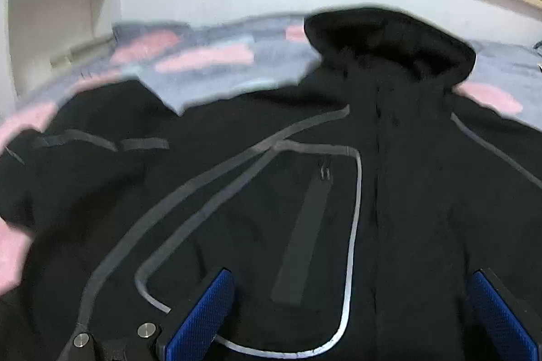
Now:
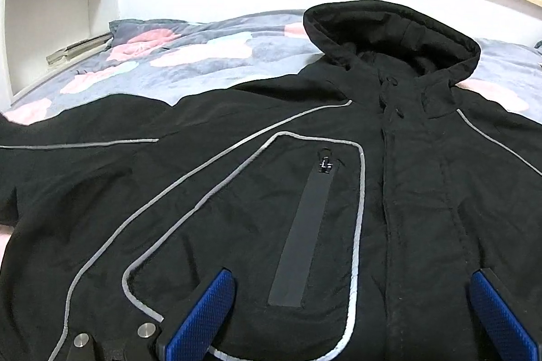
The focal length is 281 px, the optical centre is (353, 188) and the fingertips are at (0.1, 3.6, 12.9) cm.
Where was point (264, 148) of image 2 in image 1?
[267, 155]
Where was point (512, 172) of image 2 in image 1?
[502, 176]
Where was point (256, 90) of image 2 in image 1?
[259, 99]
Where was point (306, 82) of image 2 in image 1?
[307, 90]
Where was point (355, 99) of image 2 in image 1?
[353, 106]
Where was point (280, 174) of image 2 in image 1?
[282, 181]
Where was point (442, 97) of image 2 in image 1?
[437, 104]
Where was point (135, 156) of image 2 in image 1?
[145, 164]
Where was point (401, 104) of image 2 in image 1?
[397, 111]
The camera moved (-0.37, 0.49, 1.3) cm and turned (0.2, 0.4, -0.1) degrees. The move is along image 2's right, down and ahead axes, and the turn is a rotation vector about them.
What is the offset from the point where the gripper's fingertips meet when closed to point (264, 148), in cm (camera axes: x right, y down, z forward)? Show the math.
In image 1: (267, 155)
Lens distortion: small
Without the rotation = (267, 155) rotated by (-0.2, -0.4, 0.1) degrees = (265, 156)
Parallax in y = 156 - 148 = 8 px, too small to triangulate
Depth by eye ~ 19.5 cm
Right of the camera ~ -6.4 cm
Down from the camera ~ -2.9 cm
Offset = (right, down, depth) - fingertips = (-6.4, -2.9, 19.5) - (0.1, 3.6, 12.9) = (-6.5, -6.5, 6.6) cm
Between the fingers? no
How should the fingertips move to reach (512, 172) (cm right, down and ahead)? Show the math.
In image 1: (502, 176)
Lens distortion: too large to triangulate
Depth by eye ~ 20.4 cm
Right of the camera ~ 13.1 cm
Down from the camera ~ -1.3 cm
Offset = (right, down, depth) - fingertips = (13.1, -1.3, 20.4) - (0.1, 3.6, 12.9) = (13.0, -4.9, 7.5) cm
Between the fingers? no
